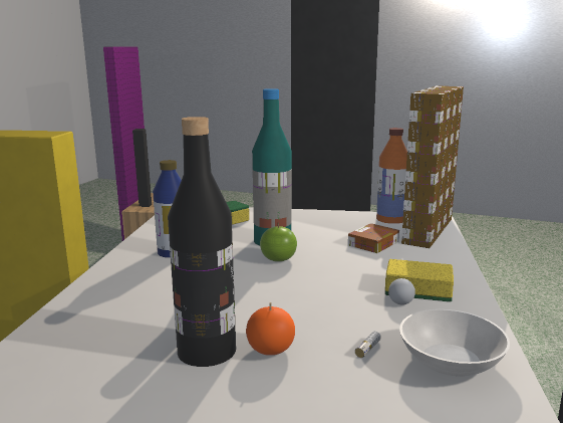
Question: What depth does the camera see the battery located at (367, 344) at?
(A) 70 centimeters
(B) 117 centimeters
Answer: (A)

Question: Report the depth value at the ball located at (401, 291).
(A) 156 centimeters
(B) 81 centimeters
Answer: (B)

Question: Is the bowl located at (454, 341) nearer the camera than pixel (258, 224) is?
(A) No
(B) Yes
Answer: (B)

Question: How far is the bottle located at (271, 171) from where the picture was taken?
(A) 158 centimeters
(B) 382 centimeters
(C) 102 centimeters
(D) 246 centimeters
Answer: (C)

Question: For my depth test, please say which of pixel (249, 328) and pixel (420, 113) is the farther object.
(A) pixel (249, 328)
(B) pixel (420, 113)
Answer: (B)

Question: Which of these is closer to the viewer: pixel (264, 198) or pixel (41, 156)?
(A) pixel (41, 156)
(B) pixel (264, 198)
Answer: (B)

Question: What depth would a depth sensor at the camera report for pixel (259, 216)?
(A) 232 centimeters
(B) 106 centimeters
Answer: (B)

